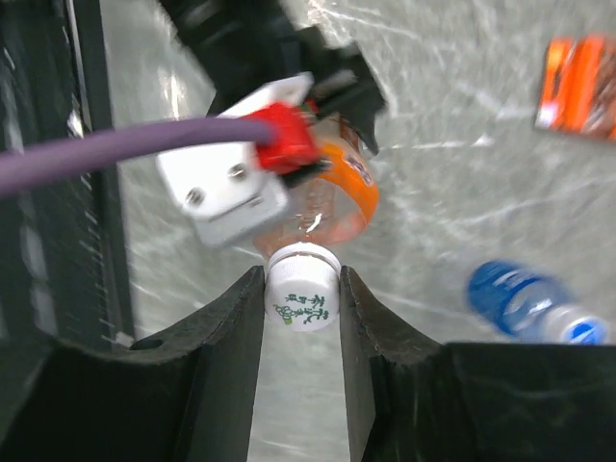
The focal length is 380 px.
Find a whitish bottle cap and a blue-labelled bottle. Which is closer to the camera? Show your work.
Whitish bottle cap: pixel (302, 284), depth: about 13.8 cm
Blue-labelled bottle: pixel (526, 303), depth: about 29.9 cm
Comparison: 13.8 < 29.9
Closer to the camera: whitish bottle cap
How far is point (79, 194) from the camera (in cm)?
40.8
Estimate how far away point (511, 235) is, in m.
0.47
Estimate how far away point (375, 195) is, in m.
0.18
